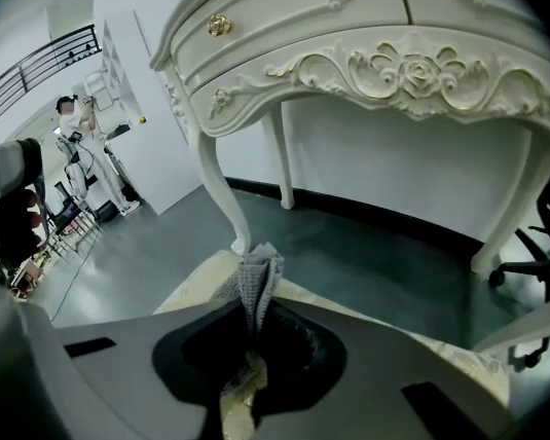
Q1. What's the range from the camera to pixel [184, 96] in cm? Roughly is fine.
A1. 27 centimetres

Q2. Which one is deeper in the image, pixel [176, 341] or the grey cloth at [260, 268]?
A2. the grey cloth at [260, 268]

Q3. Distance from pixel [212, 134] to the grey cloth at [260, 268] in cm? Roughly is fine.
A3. 29 centimetres

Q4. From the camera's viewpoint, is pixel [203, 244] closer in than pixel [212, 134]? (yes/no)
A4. no

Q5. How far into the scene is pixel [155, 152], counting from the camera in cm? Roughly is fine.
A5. 102 centimetres

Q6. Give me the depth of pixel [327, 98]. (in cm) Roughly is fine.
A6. 46 centimetres

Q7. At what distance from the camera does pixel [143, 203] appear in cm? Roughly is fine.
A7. 151 centimetres

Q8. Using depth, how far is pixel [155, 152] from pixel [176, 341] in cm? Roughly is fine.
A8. 149 centimetres

